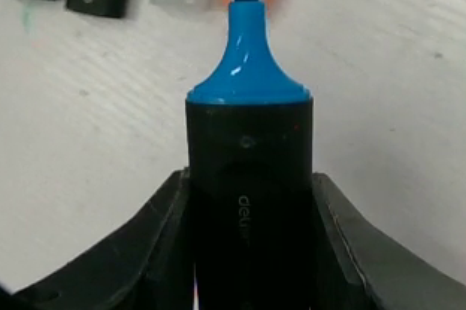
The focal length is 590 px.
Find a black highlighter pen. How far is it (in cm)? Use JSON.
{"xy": [248, 114], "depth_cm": 11.9}
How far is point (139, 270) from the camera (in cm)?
8.5
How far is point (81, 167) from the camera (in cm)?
23.4
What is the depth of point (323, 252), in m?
0.10
